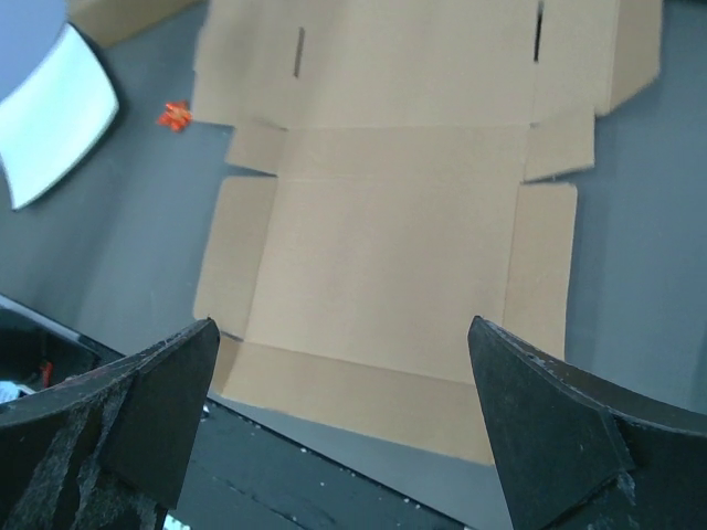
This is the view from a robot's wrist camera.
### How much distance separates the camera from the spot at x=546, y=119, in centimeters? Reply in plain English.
I'd say 39.5 cm.

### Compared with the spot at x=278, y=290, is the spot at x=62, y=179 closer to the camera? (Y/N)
N

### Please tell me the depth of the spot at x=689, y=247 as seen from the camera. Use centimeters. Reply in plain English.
33.5 cm from the camera.

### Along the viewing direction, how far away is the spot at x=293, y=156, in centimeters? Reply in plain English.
Close to 48.0 cm.

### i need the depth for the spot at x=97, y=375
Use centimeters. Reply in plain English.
The depth is 9.4 cm.

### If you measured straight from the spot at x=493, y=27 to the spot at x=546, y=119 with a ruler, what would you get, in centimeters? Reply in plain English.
Somewhere around 12.0 cm.

